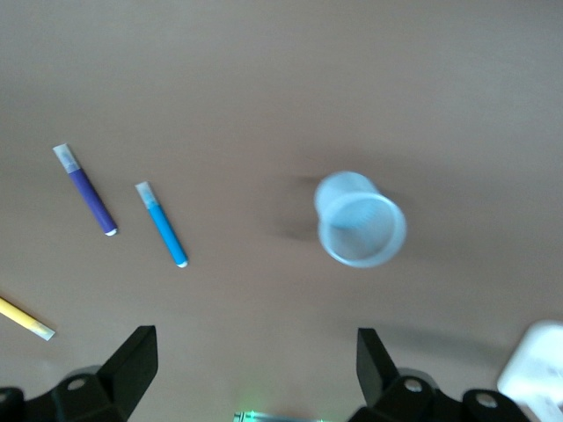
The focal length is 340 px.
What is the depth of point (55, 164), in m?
0.441
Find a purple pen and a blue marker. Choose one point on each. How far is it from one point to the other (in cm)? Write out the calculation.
Purple pen: pixel (86, 189), depth ≈ 44.4 cm
Blue marker: pixel (161, 224), depth ≈ 46.7 cm
Difference across the image ≈ 10.2 cm
Depth difference = 46.7 - 44.4 = 2.3 cm
Distance = √(difference across the image² + depth difference²) = √(10.2² + 2.3²) = 10.5 cm
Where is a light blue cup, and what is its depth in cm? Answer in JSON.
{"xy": [360, 221], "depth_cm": 46.2}
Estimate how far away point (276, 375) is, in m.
0.589
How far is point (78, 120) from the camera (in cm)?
42.0
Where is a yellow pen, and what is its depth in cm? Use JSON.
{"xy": [26, 319], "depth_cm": 53.1}
